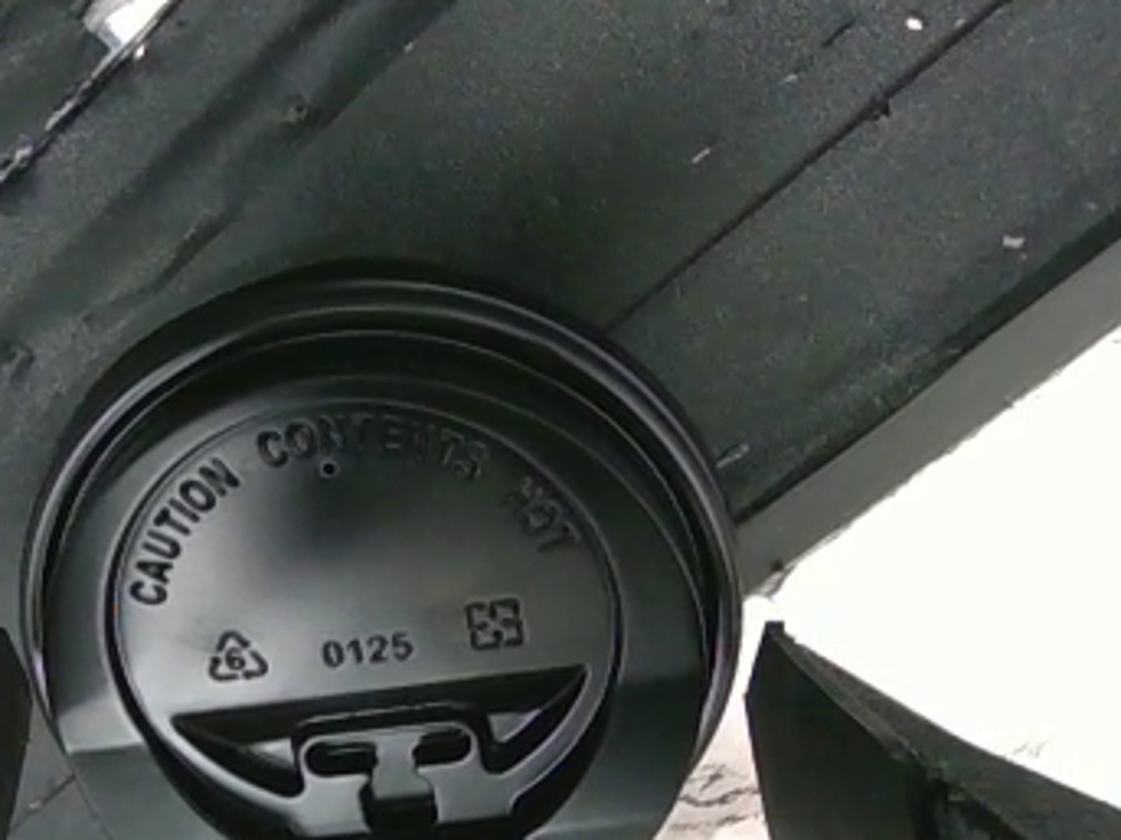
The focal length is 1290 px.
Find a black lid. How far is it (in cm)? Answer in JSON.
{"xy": [384, 580], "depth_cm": 14.6}
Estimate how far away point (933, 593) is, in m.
0.162
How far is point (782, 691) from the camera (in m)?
0.137
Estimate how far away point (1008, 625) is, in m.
0.164
